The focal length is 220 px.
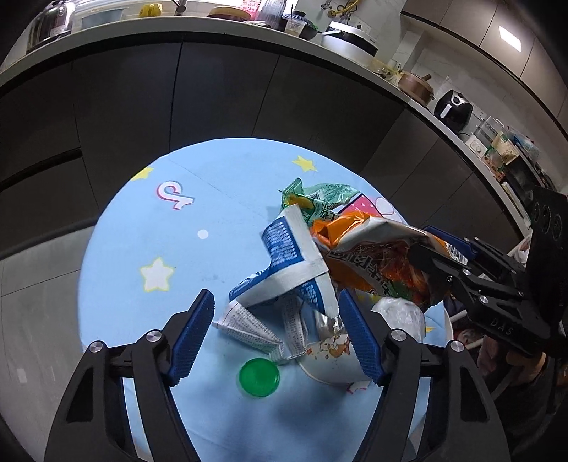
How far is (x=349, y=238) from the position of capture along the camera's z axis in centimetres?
15.3

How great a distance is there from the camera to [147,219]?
0.220m

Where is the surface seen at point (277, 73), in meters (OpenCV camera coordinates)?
(-0.003, -0.579, 0.602)

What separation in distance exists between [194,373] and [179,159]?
287 millimetres

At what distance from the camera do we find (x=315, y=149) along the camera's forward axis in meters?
1.072

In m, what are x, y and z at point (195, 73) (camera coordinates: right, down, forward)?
(-0.245, -0.491, 0.472)

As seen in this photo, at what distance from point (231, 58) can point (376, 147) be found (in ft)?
3.969

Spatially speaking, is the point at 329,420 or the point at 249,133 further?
the point at 249,133

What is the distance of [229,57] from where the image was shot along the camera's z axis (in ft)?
1.569

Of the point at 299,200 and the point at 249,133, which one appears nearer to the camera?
the point at 299,200

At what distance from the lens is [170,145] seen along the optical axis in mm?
638

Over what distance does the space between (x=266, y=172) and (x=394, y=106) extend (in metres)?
1.244

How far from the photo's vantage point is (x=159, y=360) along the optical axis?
62mm

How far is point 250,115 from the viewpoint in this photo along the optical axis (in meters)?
0.712

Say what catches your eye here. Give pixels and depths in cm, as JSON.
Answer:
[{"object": "round table", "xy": [117, 284], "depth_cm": 16.8}, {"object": "tipped paper cup", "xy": [329, 359], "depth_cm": 16.0}, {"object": "blue-and-white wrapper", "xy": [284, 259], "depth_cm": 14.8}, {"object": "green cap", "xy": [258, 376], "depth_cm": 16.8}]

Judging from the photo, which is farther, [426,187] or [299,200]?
[426,187]

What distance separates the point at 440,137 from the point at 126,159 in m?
1.592

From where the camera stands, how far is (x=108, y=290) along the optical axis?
0.527ft
